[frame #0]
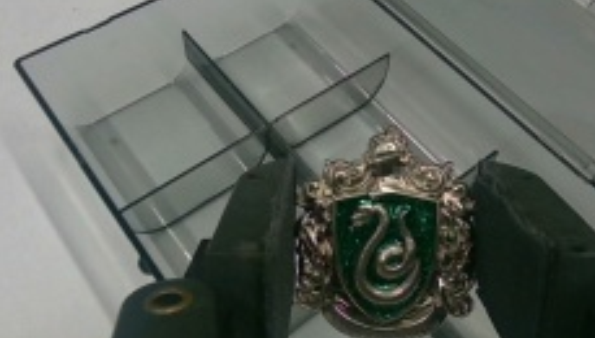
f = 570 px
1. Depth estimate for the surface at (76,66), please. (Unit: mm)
210 mm.
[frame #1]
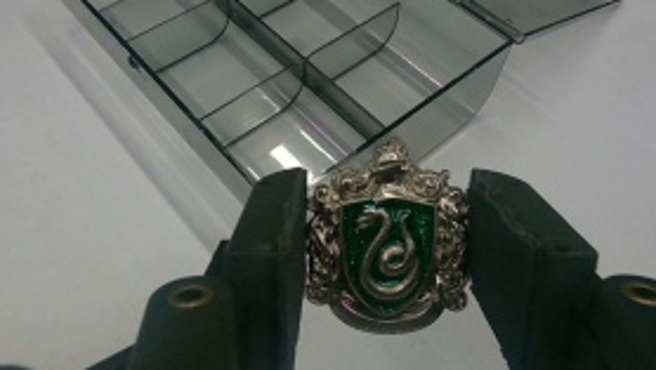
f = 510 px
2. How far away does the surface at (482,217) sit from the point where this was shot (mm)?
88 mm.
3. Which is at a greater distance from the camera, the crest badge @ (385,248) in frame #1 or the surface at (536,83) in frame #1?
The surface at (536,83) in frame #1.
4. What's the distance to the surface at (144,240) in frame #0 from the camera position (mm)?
210 mm.
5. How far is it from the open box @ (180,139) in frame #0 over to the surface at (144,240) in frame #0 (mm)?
45 mm.
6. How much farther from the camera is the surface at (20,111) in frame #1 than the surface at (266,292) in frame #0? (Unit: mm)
166 mm.
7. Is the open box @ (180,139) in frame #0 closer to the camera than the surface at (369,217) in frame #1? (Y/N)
N.
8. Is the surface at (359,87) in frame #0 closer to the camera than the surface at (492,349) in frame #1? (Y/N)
N.
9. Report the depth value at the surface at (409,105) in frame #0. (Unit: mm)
235 mm.
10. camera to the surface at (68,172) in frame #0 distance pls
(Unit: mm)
225 mm.
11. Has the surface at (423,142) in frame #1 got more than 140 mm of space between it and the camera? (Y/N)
Y.
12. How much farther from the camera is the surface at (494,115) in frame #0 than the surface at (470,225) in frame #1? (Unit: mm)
99 mm.
